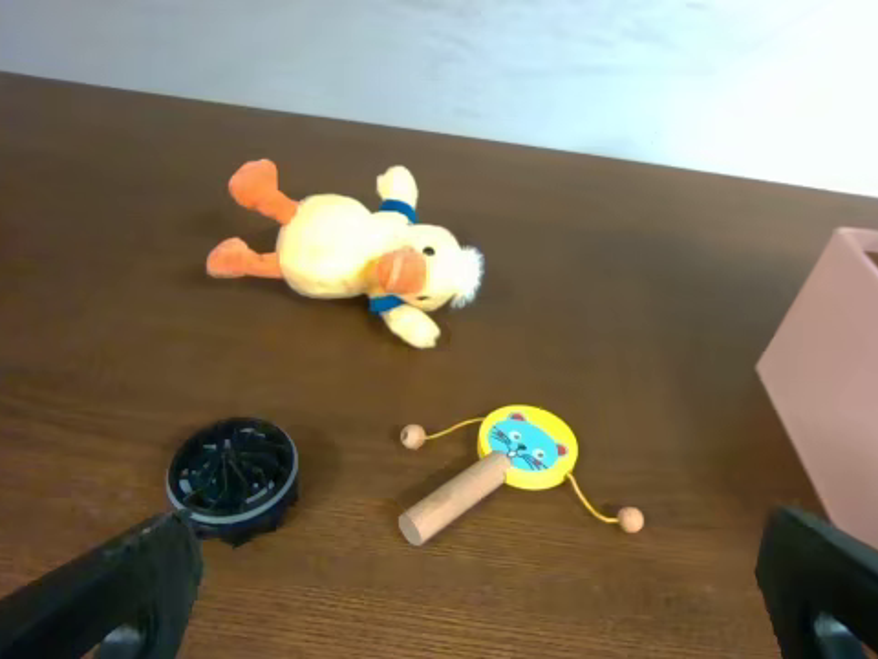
The gripper's remaining advance to be level with the duck at (353,253) is 25.1cm.
